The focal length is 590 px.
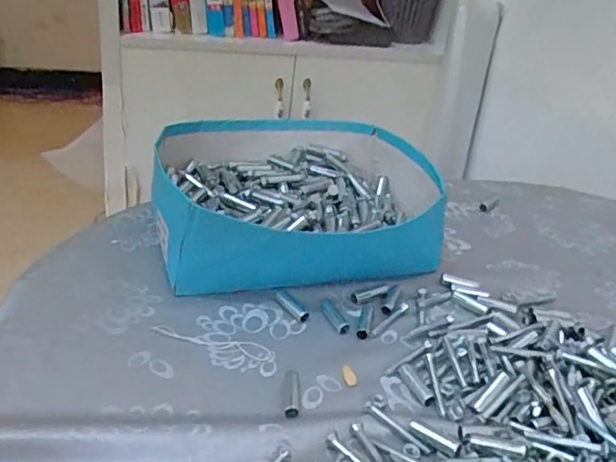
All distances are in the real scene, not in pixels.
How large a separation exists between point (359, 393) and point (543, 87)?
0.98m

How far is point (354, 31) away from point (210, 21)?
1.064 feet

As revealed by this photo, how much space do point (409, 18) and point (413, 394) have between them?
1149 mm

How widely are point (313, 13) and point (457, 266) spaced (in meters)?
0.86

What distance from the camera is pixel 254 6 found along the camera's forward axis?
1277 millimetres

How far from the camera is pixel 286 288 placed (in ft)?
1.89

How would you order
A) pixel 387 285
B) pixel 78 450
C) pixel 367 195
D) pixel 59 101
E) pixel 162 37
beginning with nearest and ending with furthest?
pixel 78 450 → pixel 387 285 → pixel 367 195 → pixel 162 37 → pixel 59 101

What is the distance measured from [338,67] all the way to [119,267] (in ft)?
2.96

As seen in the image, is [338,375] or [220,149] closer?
[338,375]

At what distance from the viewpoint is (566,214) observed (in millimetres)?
806

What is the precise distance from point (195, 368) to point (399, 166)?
380 mm

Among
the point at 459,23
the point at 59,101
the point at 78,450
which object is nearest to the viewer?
the point at 78,450

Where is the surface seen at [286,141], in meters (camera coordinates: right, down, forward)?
(-0.027, -0.110, 0.729)

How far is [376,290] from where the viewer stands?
58.4 centimetres

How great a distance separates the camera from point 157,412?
1.402ft

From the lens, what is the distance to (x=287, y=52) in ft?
4.13

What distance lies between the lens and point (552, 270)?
26.49 inches

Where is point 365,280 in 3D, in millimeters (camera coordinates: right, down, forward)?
(58, 50, 594)

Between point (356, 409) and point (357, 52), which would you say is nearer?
point (356, 409)

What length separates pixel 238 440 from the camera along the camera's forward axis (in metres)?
0.41

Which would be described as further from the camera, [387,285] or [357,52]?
[357,52]

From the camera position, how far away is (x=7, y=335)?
48.2 centimetres

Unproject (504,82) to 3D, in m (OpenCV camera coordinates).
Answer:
(0.446, -0.339, 1.347)
